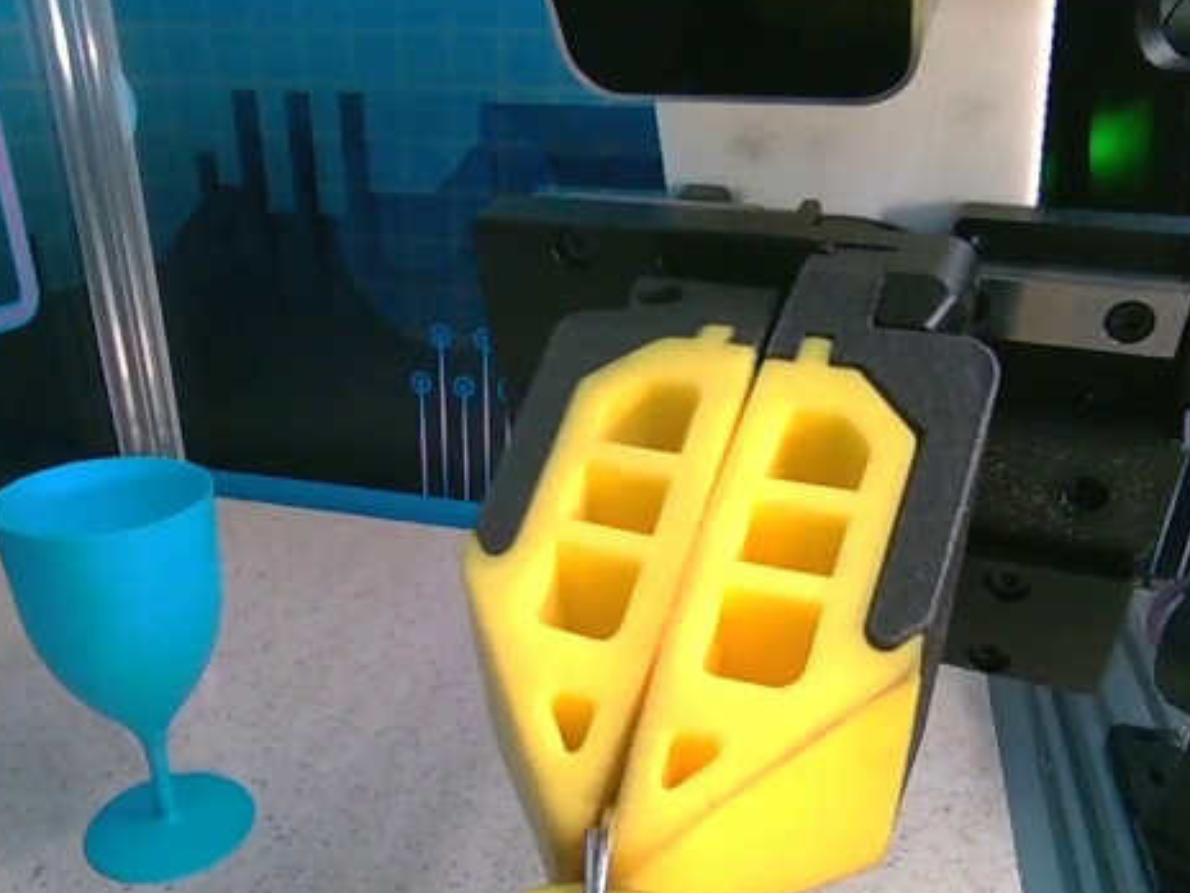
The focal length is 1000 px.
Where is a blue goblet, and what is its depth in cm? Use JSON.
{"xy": [108, 550], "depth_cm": 35.2}
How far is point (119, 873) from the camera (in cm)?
43.0
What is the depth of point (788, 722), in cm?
9.4
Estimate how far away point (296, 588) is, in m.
0.669
